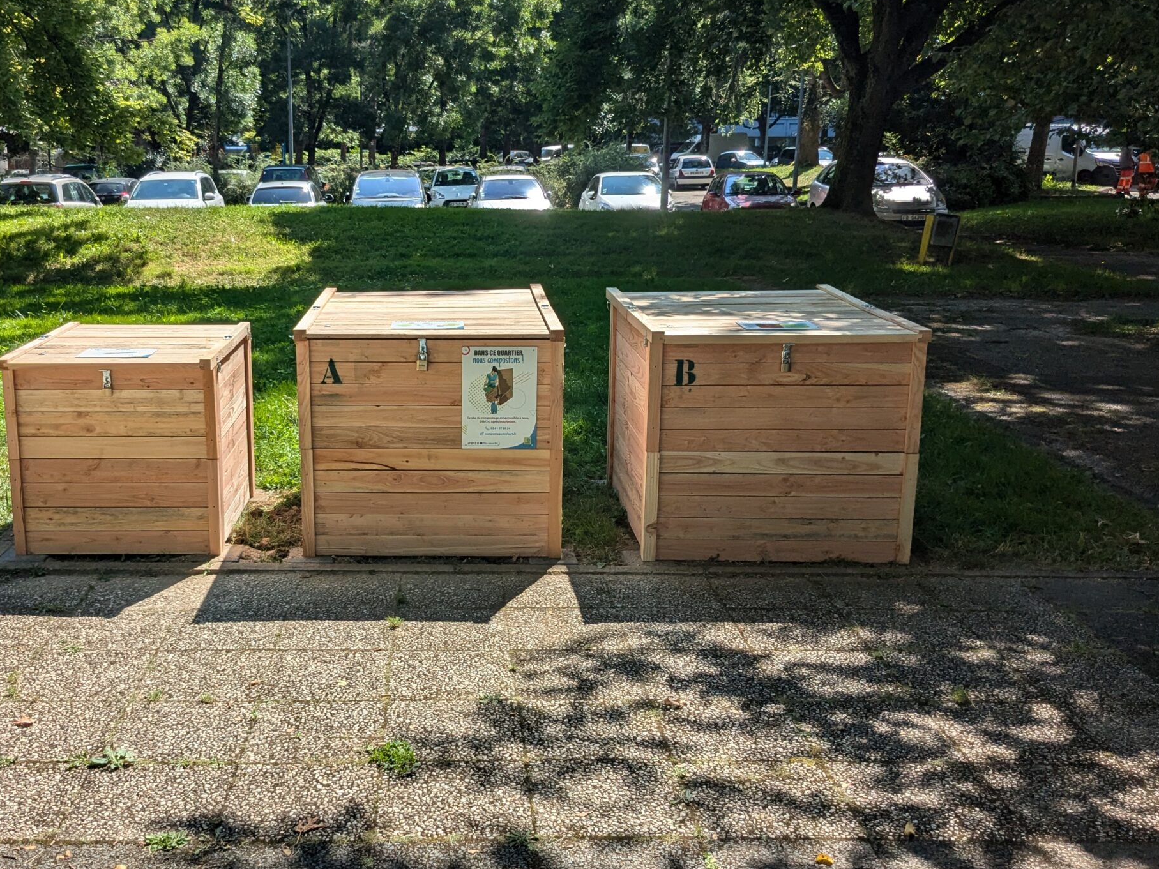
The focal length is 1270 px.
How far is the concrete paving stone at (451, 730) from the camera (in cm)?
371.6
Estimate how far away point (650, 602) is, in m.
4.849
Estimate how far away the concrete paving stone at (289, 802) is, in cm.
334.0
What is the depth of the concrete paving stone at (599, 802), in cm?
332.1
